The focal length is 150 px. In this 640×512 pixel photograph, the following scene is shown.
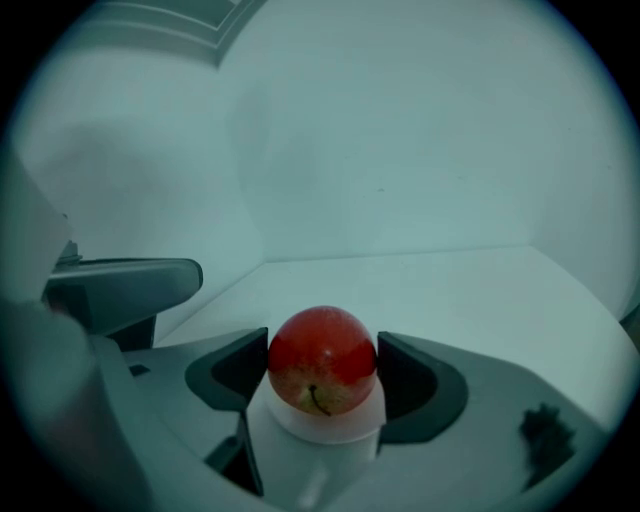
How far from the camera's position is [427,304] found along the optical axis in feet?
0.648

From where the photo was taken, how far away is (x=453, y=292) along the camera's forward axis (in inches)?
7.79

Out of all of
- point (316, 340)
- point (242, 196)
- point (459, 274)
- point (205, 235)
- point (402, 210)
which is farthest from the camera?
point (242, 196)

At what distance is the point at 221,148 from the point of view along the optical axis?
1.269ft

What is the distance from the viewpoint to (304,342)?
0.216ft

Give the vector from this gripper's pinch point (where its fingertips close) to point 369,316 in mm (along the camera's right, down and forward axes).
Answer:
(79, 40, 105)

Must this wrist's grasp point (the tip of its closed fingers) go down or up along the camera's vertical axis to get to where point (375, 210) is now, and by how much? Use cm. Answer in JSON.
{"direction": "up", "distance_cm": 15.4}

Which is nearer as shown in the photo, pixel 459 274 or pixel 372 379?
pixel 372 379

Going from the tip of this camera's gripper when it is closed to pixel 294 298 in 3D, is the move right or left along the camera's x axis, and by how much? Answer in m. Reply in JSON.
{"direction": "left", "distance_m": 0.047}

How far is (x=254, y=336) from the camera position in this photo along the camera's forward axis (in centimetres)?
6.8

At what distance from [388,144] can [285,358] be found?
37.0 centimetres

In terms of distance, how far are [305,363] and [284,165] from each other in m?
0.425

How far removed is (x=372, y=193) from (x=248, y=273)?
449 millimetres

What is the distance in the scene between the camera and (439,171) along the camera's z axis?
0.774ft

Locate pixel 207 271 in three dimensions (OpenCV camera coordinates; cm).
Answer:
(-31.9, 4.7, 36.5)

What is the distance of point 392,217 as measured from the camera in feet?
1.041

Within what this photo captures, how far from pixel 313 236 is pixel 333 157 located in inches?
8.27

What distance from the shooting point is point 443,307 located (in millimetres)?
182

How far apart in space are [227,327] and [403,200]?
440 millimetres

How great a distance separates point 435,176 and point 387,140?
4.82 inches

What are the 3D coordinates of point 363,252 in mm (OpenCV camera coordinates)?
(109, -6, 383)

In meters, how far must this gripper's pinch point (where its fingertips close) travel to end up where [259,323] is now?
0.185

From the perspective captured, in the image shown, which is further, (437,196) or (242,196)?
(242,196)

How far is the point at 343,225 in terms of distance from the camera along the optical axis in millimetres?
372

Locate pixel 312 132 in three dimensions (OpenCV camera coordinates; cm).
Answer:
(-2.1, -28.9, 29.9)

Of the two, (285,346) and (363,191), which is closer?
(285,346)

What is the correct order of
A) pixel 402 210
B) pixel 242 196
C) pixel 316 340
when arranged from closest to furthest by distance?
pixel 316 340
pixel 402 210
pixel 242 196
